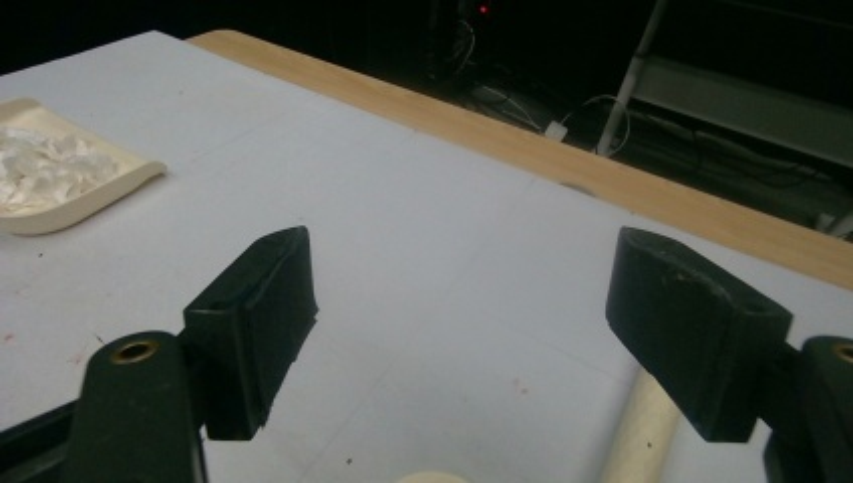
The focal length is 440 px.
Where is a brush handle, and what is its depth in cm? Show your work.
Pixel: (644, 431)
Endpoints: (620, 425), (671, 442)
Apparent span = sqrt((671 - 620)**2 + (442 - 425)**2) = 54 px
Actual span ~ 2.5 cm
Distance = focal length * actual span / apparent span = 440 * 2.5 / 54 = 20.4 cm
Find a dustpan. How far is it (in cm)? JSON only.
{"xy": [61, 176], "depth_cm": 29.9}
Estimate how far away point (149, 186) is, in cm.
32.9
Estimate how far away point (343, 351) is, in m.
0.24
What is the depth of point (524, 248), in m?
0.30
